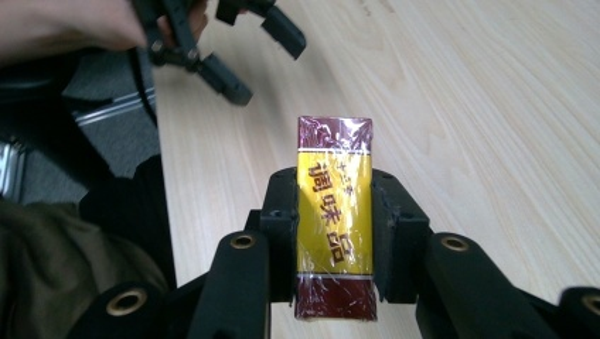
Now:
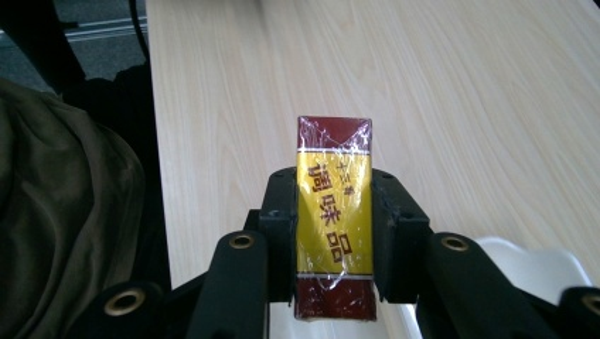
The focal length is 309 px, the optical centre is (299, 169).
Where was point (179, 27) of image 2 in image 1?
[192, 118]
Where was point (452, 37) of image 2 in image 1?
[542, 76]
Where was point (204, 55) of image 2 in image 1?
[224, 149]
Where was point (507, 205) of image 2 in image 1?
out of view
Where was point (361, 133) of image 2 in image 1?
moved
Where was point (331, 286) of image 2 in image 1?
moved
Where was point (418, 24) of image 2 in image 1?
[490, 67]
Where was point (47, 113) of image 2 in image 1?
[56, 238]
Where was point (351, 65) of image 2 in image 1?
[412, 136]
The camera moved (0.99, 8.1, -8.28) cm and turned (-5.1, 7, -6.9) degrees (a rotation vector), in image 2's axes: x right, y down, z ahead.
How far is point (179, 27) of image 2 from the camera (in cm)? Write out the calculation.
Match in image 1: (192, 118)
Lens distortion: small
With the camera's turn undone = (192, 118) rotated by (5.1, -7, 6.9) degrees = (154, 70)
Parallax in y = 70 - 27 = 43 px
Pixels from centre = 70 - 169 = -99 px
Depth = (focal length * move down - pixels from centre * move ahead) / parallax = (309 * 8.1 - (-99) * (-8.28)) / 43 = (2502.9 - 819.72) / 43 = 1683.18 / 43 = 39.1 cm
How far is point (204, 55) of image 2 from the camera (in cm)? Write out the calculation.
Match in image 1: (224, 149)
Lens distortion: small
With the camera's turn undone = (224, 149) rotated by (5.1, -7, 6.9) degrees = (186, 108)
Parallax in y = 108 - 55 = 53 px
Pixels from centre = 108 - 169 = -61 px
Depth = (focal length * move down - pixels from centre * move ahead) / parallax = (309 * 8.1 - (-61) * (-8.28)) / 53 = (2502.9 - 505.08) / 53 = 1997.82 / 53 = 37.7 cm
